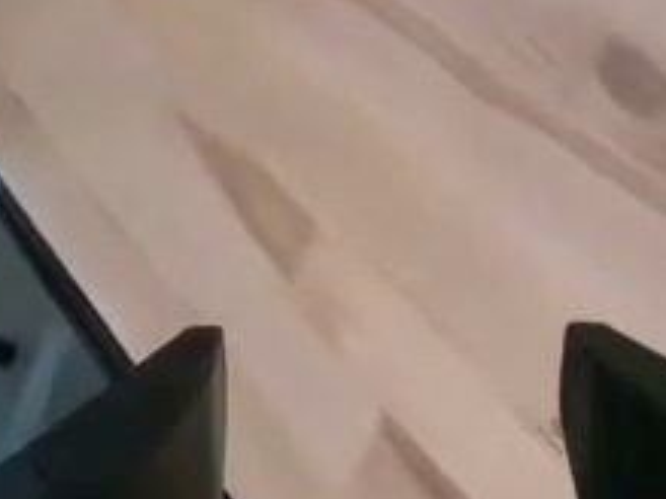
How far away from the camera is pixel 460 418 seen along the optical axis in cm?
35.9

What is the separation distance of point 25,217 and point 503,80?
0.330 metres

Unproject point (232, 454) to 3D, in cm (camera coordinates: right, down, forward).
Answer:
(-4.5, 9.1, 44.4)

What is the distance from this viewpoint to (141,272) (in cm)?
48.9

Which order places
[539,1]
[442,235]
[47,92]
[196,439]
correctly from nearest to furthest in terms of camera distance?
[196,439], [539,1], [442,235], [47,92]

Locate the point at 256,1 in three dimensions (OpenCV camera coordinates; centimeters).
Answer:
(-3.4, -10.9, 42.9)

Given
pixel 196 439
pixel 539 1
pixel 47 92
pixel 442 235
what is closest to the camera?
pixel 196 439

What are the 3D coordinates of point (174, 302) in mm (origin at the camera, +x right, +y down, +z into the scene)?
(-76, 25, 472)

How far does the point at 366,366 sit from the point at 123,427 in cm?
31.2

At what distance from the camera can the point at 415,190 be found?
1.217 feet

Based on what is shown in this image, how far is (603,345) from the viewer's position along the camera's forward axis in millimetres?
100

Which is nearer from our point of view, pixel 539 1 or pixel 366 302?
pixel 539 1

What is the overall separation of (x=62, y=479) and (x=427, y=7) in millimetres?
317

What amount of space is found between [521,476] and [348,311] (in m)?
0.095

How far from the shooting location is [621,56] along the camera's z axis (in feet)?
1.023

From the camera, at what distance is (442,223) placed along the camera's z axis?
36.2 cm

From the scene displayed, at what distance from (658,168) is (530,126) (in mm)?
48

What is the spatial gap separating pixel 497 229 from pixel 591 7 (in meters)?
0.081

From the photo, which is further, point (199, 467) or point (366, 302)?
point (366, 302)

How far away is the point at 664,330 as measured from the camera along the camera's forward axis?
30.5cm

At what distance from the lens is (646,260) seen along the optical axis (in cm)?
30.9

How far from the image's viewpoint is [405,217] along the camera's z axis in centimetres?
37.3
